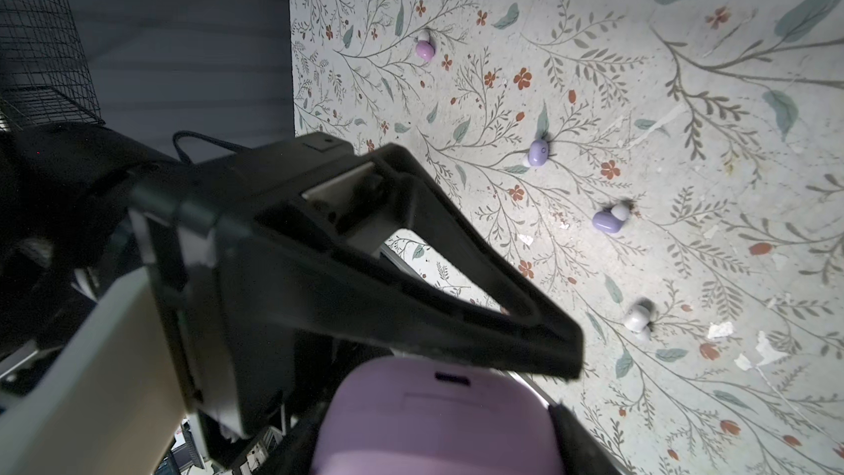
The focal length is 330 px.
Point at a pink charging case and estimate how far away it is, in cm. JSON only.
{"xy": [439, 455], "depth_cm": 6.7}
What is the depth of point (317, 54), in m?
0.519
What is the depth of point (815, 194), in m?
0.188
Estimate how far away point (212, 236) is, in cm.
6.9
